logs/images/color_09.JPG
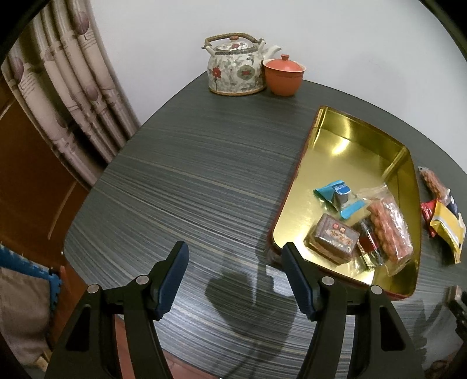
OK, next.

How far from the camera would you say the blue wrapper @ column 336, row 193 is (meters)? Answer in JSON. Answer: {"answer_m": 0.175}
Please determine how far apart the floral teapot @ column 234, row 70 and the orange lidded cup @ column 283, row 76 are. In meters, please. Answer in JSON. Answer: {"answer_m": 0.093}
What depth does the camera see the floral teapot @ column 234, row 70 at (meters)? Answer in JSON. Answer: {"answer_m": 0.278}
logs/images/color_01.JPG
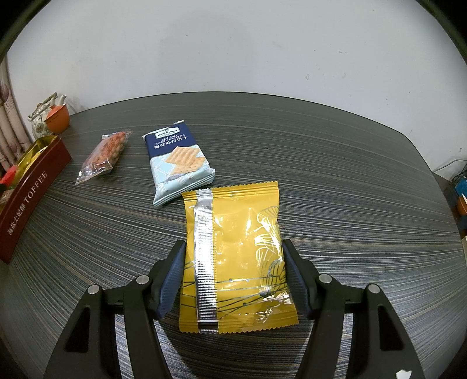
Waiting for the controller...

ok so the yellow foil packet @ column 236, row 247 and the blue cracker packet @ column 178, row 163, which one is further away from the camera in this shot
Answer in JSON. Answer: {"answer": "blue cracker packet"}
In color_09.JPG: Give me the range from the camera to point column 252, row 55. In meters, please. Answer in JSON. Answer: {"answer_m": 0.266}
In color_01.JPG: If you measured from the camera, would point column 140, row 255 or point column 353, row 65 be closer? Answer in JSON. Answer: {"answer": "point column 140, row 255"}
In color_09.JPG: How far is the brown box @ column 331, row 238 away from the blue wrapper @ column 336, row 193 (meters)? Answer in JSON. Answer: {"answer_m": 0.053}
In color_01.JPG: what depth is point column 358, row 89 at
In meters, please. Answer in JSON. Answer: {"answer_m": 0.254}
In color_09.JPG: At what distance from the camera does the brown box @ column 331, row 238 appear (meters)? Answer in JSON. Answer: {"answer_m": 0.152}
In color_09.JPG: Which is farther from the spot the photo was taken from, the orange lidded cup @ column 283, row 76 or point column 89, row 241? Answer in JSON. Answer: {"answer": "orange lidded cup @ column 283, row 76"}
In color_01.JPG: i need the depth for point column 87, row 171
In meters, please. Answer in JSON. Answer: {"answer_m": 0.154}
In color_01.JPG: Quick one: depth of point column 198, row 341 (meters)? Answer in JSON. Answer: {"answer_m": 0.087}
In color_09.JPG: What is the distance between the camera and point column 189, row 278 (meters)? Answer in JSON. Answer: {"answer_m": 0.166}
